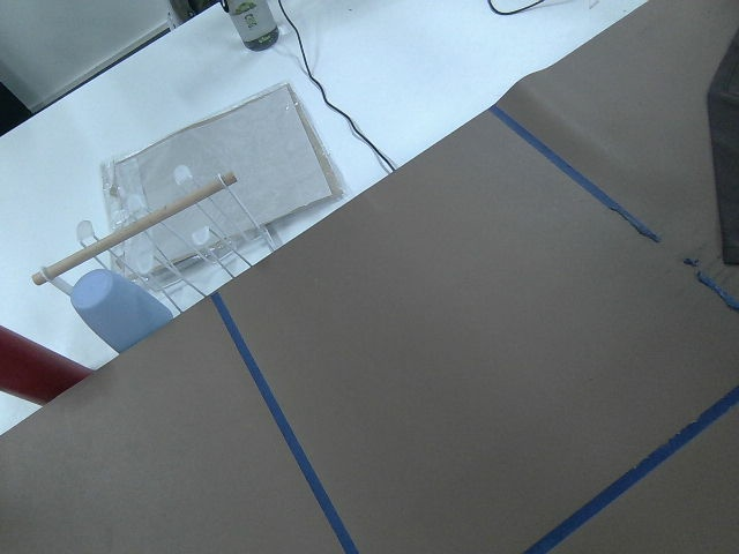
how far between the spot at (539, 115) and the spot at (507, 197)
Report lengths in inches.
4.8 in

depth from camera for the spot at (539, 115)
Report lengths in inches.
25.0 in

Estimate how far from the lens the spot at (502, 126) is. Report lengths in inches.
25.2 in

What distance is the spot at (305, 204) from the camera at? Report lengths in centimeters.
77.4 cm

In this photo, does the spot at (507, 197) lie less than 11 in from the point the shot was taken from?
No

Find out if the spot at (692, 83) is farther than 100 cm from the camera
No

